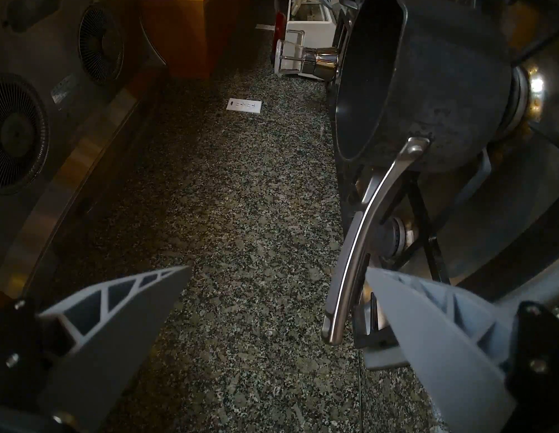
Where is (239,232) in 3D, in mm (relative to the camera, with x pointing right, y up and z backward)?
(-86, -36, -595)

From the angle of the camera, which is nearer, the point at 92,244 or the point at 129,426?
the point at 129,426

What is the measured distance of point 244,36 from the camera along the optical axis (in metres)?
1.242

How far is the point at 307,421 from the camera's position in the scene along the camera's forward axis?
1.335ft

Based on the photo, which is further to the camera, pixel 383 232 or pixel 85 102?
pixel 85 102

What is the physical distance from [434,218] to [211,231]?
0.446m

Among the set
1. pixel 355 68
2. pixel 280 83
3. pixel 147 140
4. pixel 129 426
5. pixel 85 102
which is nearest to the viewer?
pixel 355 68

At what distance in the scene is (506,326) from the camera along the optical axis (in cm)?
6.3

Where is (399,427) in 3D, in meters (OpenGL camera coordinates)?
(0.194, -0.344, -0.396)

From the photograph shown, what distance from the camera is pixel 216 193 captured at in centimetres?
65.0

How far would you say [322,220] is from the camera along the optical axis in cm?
63.8

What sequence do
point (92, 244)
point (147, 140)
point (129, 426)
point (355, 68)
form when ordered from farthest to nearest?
point (147, 140) > point (92, 244) > point (129, 426) > point (355, 68)

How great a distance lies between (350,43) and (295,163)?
48.7cm

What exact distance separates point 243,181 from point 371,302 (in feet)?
1.381

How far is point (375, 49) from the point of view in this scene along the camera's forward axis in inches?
9.96

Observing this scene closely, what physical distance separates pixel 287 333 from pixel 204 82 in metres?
0.894

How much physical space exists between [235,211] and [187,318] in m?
0.252

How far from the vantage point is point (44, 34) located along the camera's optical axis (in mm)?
413

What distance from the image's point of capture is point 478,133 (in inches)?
6.88

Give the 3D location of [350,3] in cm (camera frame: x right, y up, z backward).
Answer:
(11.7, 34.4, -38.5)

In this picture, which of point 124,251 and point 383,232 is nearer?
point 383,232

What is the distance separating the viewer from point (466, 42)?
14.7 centimetres

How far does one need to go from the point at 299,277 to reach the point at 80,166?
56.0cm
